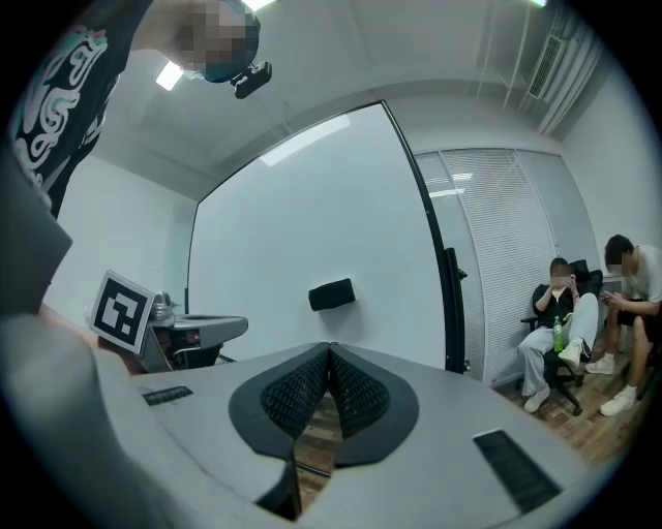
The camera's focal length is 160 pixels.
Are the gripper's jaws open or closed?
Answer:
The gripper's jaws look closed, with their tips touching.
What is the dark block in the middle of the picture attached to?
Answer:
The dark block is on the whiteboard.
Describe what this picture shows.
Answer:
A wide-angle view over a gripper shows a large whiteboard with a dark block on it, a person leaning in at the upper left, and two people sitting on the right of a white room.
What does the eraser located at (332, 296) measure across? Answer in centimeters. Tell me briefly.
Answer:
5.6 cm wide.
